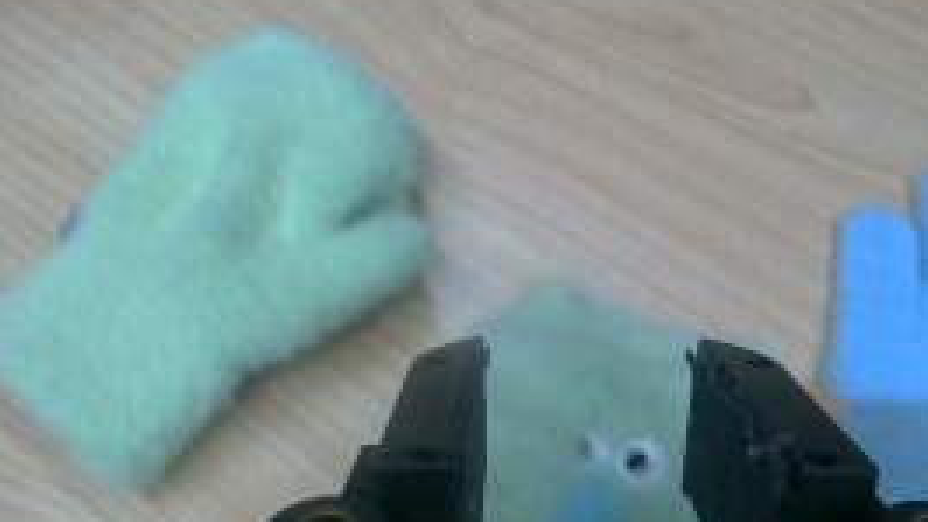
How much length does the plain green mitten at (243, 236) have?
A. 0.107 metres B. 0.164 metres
A
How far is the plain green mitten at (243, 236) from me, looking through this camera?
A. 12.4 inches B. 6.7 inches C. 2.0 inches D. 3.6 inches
B
